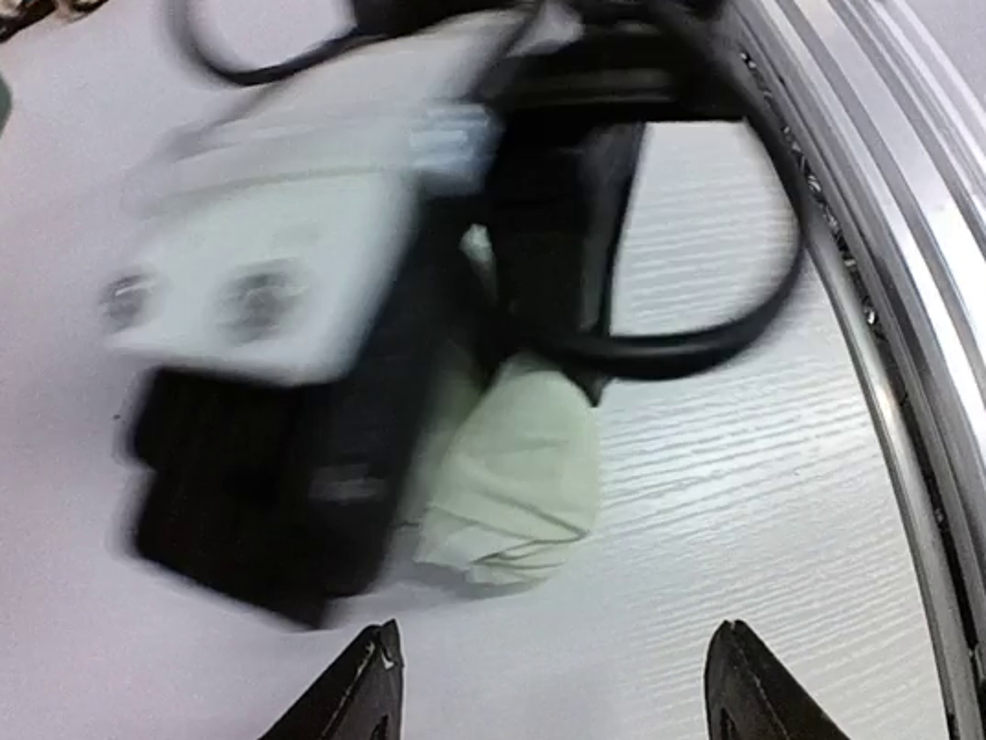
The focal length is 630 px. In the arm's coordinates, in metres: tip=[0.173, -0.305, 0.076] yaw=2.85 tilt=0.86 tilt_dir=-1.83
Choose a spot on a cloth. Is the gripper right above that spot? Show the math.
Cloth: pixel (513, 498)
Going straight down, the gripper lands at: (563, 633)
Gap right in the image ≈ -0.012 m
Gap up in the image ≈ 0.035 m
Image right, in the arm's axes = (cos(yaw), sin(yaw)) = (cos(2.85), sin(2.85)) = (-0.958, 0.287)
Image up, in the arm's axes = (-sin(yaw), cos(yaw)) = (-0.287, -0.958)
Move = gap right × image right + gap up × image up = -0.012 × (-0.958, 0.287) + 0.035 × (-0.287, -0.958) = (0.001, -0.037) m
Target = tip + move = (0.173, -0.305) + (0.001, -0.037) = (0.174, -0.342) m
Length of the move = √(0.001² + (-0.037)²) = 0.037 m
Lined up (within 0.02 m)? 0.037 ≥ 0.02, so no
